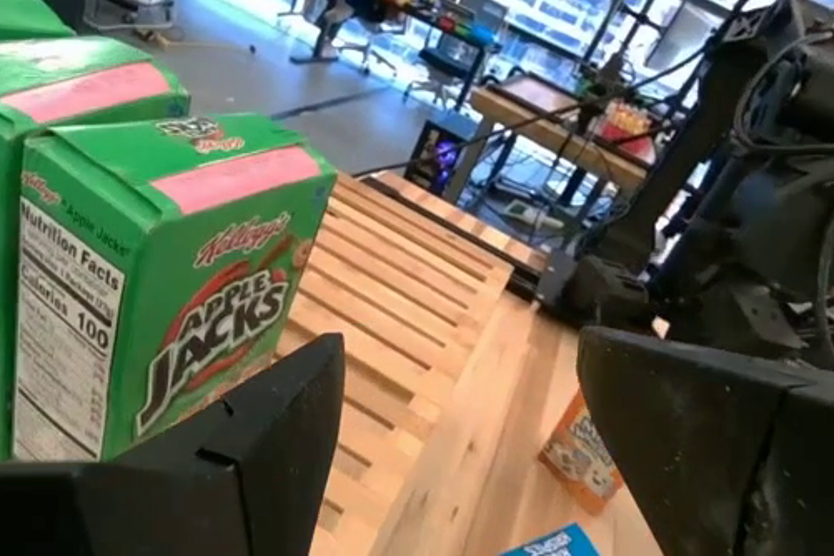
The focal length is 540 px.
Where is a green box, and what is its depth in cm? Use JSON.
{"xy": [173, 205], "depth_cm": 11.4}
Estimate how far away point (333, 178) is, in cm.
16.3
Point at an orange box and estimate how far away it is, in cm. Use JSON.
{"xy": [576, 456], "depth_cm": 49.5}
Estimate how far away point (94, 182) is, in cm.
11.1
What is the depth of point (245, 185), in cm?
13.2
